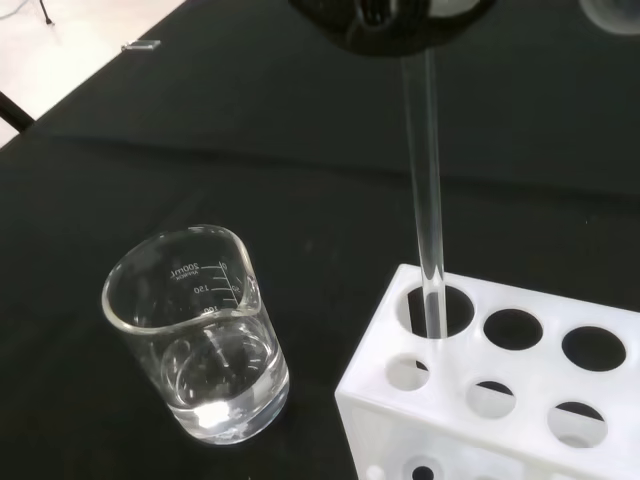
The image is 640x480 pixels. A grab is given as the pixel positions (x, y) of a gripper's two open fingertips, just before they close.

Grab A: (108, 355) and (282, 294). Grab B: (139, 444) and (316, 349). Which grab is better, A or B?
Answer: A

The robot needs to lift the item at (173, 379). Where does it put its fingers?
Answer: [[104, 358], [277, 273]]

